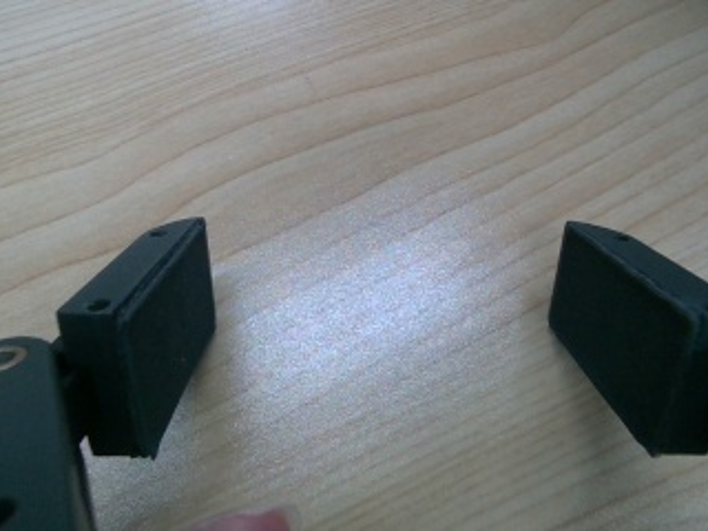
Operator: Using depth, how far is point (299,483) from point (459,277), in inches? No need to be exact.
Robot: 2
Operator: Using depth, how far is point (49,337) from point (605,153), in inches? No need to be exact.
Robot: 6
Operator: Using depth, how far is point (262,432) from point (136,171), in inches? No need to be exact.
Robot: 3
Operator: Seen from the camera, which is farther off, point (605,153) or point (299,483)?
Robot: point (605,153)
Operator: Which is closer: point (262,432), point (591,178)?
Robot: point (262,432)
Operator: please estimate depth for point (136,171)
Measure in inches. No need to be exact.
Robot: 5
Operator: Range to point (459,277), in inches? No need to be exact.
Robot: 4
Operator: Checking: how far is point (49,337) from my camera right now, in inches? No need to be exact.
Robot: 4
